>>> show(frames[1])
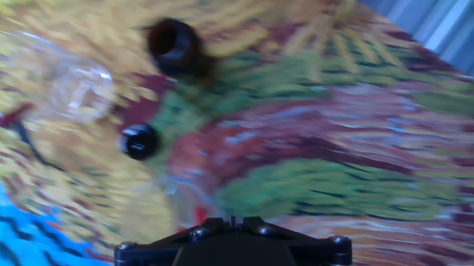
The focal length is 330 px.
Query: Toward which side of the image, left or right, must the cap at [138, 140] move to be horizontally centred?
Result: right
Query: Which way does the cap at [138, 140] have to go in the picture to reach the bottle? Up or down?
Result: up
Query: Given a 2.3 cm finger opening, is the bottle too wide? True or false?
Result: True.
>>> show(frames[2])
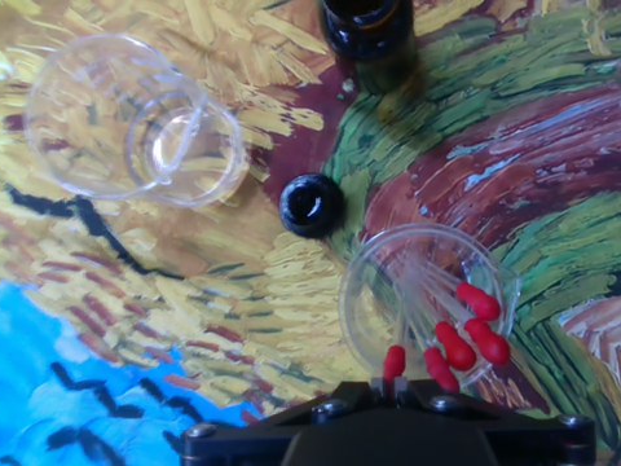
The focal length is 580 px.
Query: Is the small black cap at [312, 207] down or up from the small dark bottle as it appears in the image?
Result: down
